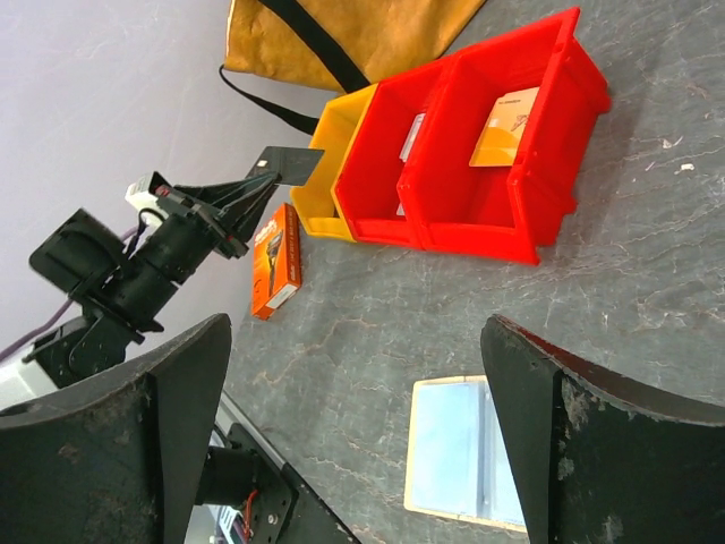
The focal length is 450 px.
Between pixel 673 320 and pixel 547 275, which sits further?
pixel 547 275

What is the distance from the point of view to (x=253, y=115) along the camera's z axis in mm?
787

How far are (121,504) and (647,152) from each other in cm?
36.6

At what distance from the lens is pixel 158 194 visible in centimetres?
46.9

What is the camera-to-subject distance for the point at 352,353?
0.490 m

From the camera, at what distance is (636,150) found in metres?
0.323

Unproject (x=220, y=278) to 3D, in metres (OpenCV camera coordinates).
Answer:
(-0.252, 0.008, 0.796)

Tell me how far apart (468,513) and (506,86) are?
0.363 metres

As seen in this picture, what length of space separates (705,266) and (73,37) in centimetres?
79.7

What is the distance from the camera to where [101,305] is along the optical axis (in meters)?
0.411

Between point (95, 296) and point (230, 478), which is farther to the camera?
point (230, 478)

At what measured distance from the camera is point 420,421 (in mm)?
376

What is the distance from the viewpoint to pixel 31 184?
631mm

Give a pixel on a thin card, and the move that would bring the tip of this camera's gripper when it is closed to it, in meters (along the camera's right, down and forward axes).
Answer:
(296, 166), offset (-0.068, -0.135, 0.335)

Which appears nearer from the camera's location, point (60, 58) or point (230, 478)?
point (230, 478)

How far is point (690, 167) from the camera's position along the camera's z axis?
28.9cm

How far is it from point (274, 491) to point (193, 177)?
1.689ft

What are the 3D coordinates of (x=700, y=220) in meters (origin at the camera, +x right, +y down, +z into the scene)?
(0.211, -0.033, 0.273)
